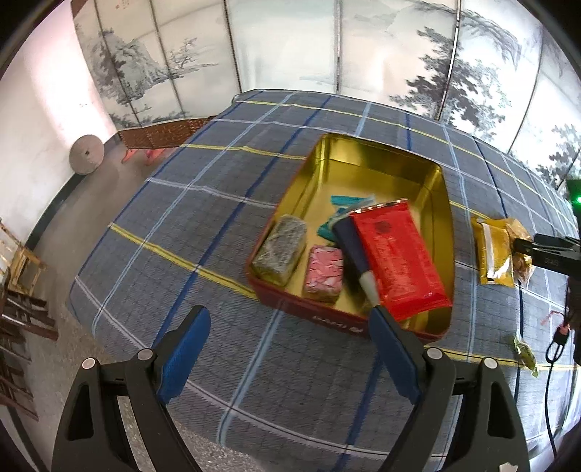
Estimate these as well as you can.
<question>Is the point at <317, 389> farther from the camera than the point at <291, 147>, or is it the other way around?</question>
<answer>the point at <291, 147></answer>
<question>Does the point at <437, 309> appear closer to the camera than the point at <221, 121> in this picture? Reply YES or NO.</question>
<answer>YES</answer>
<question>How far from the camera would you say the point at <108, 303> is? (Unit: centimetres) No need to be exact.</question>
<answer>21 cm</answer>
